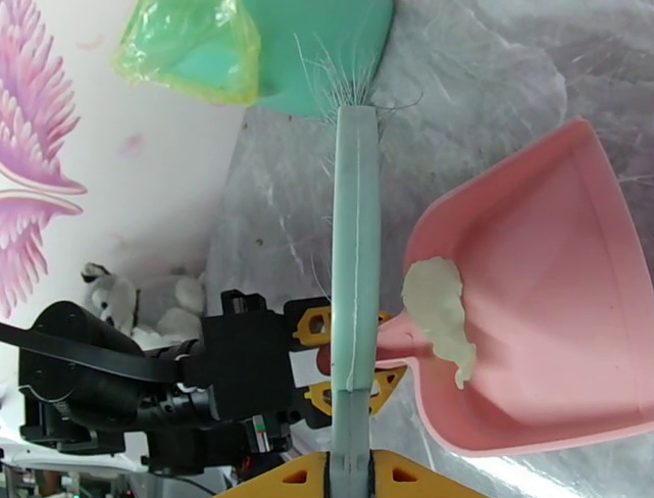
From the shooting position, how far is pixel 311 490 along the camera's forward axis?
0.07 m

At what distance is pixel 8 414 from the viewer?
0.845 ft

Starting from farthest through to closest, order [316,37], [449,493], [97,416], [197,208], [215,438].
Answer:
[197,208]
[215,438]
[316,37]
[97,416]
[449,493]

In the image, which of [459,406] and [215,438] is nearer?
[459,406]

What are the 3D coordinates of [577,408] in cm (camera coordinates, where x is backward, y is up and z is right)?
(-15.9, -7.2, 11.3)

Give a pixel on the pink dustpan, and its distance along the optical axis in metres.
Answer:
(570, 289), 0.179 metres

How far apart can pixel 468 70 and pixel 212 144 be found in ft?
1.75

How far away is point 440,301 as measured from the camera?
0.24 meters

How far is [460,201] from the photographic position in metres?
0.23

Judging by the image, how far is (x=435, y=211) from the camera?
234 millimetres

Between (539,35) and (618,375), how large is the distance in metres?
0.28

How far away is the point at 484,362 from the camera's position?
0.726ft

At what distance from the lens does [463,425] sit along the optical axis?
0.20 metres

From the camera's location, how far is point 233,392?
0.15 metres

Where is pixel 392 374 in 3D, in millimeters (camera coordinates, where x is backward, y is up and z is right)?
(-243, -73, 38)

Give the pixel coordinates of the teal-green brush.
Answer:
[355,248]

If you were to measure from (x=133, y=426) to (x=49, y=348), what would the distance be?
9.2cm

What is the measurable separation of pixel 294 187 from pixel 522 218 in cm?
36.6

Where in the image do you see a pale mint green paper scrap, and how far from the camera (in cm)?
(442,314), 23.3 cm

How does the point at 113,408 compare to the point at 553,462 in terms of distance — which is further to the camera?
the point at 553,462

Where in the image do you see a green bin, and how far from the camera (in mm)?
(264, 23), 344 mm
